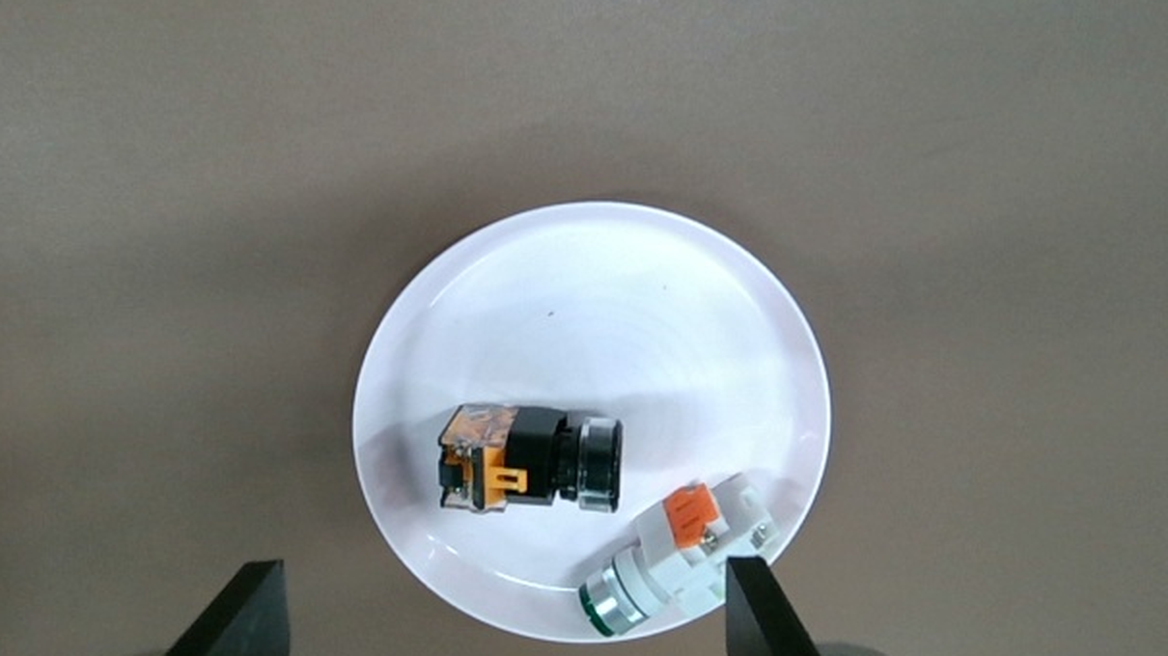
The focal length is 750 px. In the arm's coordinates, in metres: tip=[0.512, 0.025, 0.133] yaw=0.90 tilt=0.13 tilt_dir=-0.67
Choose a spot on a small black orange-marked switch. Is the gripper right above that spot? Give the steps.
Small black orange-marked switch: at (526, 458)
Where the gripper would land: (523, 367)
Offset right in the image ≈ 0.002 m
Offset up in the image ≈ -0.022 m
Image right, in the arm's axes = (cos(yaw), sin(yaw)) = (cos(0.90), sin(0.90)) = (0.622, 0.783)
Image up, in the arm's axes = (-sin(yaw), cos(yaw)) = (-0.783, 0.622)
Move = offset right · image right + offset up · image up = 0.002 · (0.622, 0.783) + (-0.022) · (-0.783, 0.622) = (0.018, -0.012) m
New position = tip + move = (0.512, 0.025) + (0.018, -0.012) = (0.530, 0.013) m
Length of the move = √(0.018² + (-0.012)²) = 0.022 m
Lined up (within 0.02 m)? 0.022 ≥ 0.02, so no
